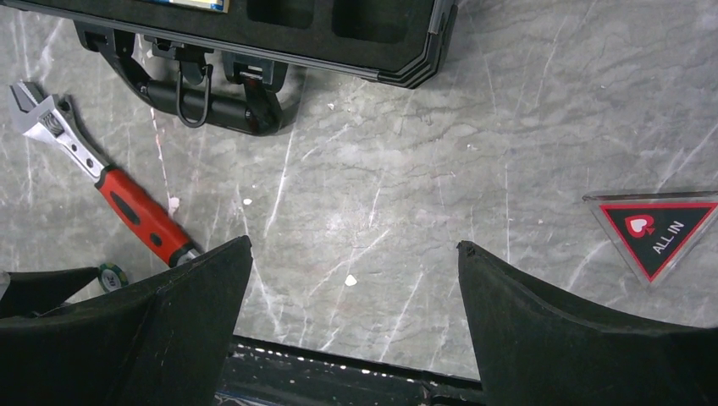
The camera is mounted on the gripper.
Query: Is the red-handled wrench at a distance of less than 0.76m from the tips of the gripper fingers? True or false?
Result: True
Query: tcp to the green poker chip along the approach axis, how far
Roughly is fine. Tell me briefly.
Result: Approximately 0.10m.
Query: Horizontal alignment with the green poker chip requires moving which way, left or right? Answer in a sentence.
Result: It's left for the green poker chip.
